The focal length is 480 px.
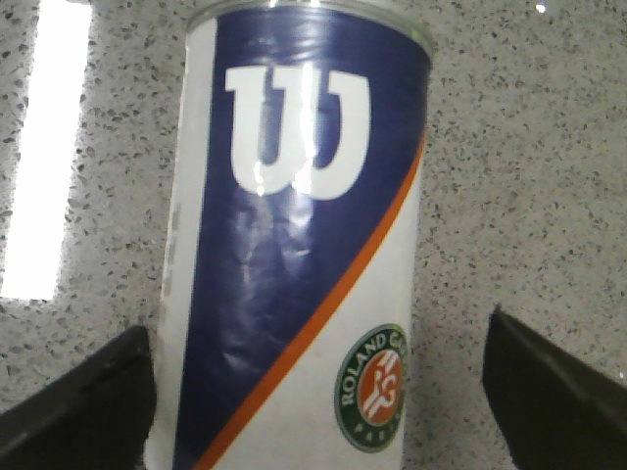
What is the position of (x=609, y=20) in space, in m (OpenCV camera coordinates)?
(0.144, -0.098, 0.234)

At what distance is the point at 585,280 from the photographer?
22.6 centimetres

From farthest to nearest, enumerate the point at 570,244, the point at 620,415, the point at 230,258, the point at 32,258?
the point at 570,244, the point at 32,258, the point at 230,258, the point at 620,415

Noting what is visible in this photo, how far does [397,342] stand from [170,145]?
112 millimetres

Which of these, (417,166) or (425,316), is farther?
(425,316)

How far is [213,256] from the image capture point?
9.4 cm

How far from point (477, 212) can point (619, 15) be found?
128 mm

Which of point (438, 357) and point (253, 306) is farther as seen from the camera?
point (438, 357)

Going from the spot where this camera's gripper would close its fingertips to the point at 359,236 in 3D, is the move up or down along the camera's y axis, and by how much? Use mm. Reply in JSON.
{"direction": "up", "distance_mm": 29}

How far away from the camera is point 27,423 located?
7.5 cm

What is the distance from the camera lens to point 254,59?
0.095 m

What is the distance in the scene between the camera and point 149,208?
169mm

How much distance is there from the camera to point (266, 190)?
0.092m

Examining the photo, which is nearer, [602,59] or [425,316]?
[425,316]

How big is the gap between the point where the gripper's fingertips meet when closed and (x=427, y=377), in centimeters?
10.0

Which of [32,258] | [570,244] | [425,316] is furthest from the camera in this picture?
[570,244]

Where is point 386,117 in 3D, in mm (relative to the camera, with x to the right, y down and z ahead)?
(15, -21, 96)

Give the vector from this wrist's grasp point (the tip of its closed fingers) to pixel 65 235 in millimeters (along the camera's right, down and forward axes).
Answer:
(-84, -28, 45)

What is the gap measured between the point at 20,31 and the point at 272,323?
138 millimetres

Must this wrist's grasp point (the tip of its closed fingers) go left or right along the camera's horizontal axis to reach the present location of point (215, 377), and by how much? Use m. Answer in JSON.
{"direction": "left", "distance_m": 0.021}

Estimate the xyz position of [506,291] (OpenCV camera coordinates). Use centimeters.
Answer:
(8.6, 3.0, 21.3)

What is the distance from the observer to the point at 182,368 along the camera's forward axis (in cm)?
9.4

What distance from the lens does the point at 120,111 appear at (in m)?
0.167

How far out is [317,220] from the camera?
0.092m

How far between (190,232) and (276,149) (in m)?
0.024
